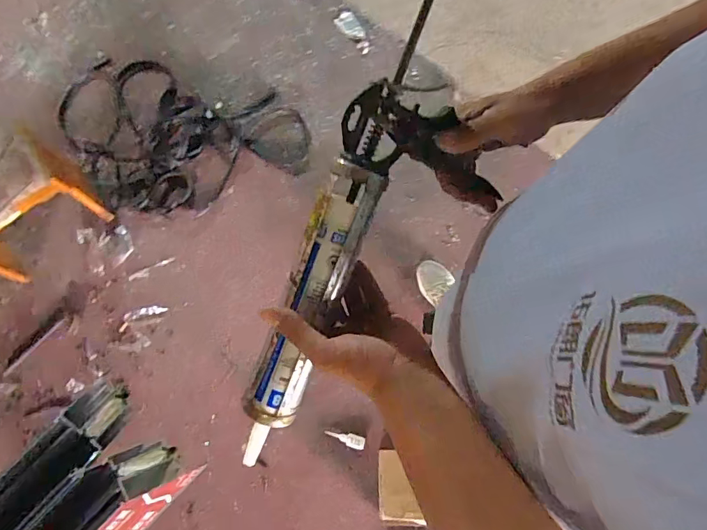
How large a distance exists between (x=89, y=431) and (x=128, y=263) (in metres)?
1.090

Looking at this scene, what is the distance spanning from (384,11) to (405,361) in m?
1.687

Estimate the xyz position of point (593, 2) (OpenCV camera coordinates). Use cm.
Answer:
(93.3, -101.9, 177.4)

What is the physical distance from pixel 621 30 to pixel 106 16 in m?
2.008

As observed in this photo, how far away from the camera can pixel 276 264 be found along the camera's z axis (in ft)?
4.853

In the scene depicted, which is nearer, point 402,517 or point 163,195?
point 402,517

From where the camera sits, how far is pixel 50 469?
20.93 inches

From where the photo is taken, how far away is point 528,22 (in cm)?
171.6

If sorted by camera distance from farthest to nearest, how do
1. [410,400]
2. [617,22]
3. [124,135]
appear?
[617,22], [124,135], [410,400]

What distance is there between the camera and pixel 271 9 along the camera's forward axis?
1720 mm

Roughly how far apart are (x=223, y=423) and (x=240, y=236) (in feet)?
1.969

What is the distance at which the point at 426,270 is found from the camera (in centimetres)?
144.7

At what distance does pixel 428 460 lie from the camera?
345 mm

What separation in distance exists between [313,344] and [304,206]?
47.62 inches

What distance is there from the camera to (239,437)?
1.400 metres

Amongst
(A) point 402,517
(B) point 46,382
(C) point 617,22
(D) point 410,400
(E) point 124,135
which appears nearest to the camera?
(D) point 410,400

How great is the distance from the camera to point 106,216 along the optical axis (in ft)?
4.995

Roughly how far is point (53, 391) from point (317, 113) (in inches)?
50.28

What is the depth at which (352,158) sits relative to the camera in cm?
36.8

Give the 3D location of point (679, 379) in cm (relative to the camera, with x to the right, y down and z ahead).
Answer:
(11.6, 4.1, 16.3)

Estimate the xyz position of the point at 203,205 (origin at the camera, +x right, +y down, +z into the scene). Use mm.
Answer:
(-523, -207, 1565)
